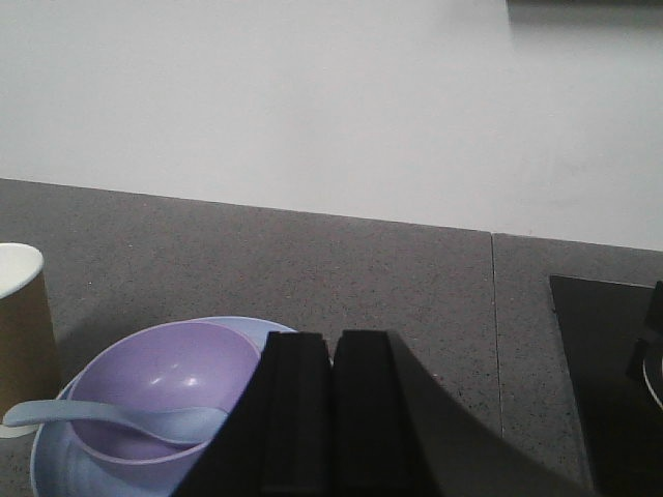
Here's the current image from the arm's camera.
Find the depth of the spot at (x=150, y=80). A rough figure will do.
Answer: 0.73 meters
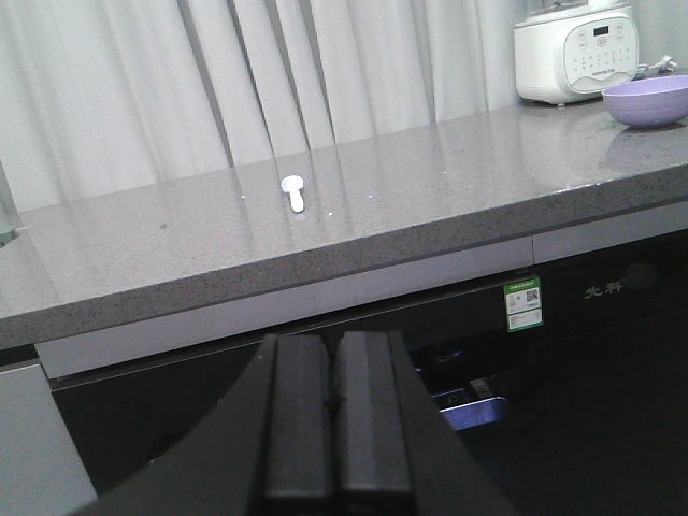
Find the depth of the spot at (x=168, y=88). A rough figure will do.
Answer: 1.16 meters
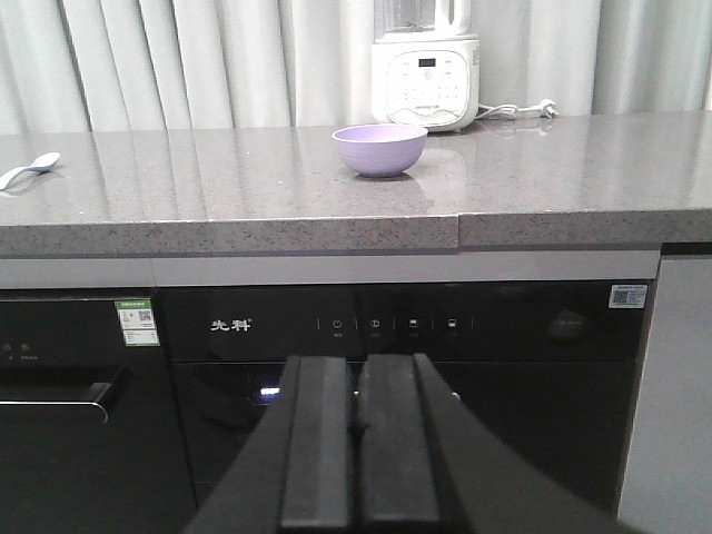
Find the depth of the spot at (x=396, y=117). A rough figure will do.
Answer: 1.02 meters
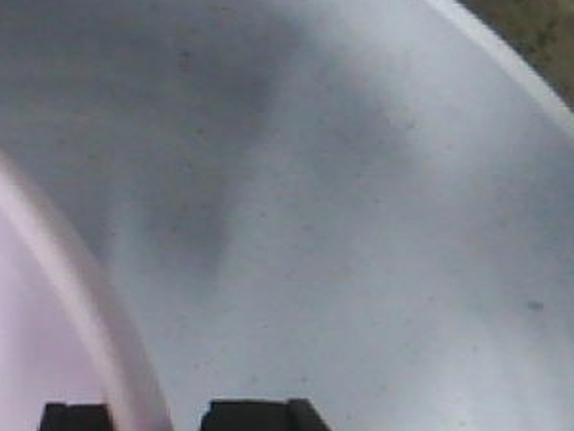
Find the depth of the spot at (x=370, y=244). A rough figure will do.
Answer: 0.16 meters
